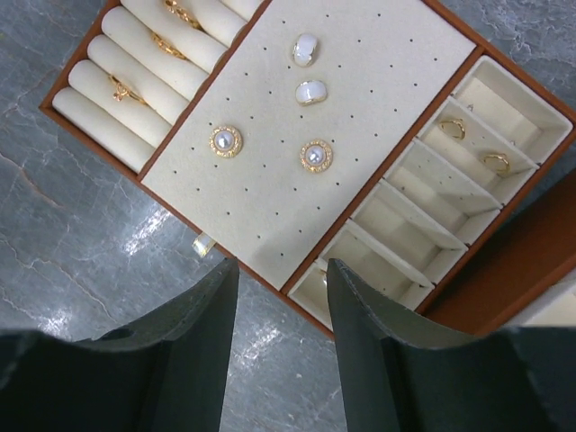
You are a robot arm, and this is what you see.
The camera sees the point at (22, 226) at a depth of 20.4 centimetres.
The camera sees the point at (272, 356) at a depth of 20.3 centimetres.
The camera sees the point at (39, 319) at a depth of 20.9 centimetres.
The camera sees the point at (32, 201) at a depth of 20.2 centimetres.
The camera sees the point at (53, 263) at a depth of 20.5 centimetres.
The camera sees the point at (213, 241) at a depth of 17.3 centimetres.
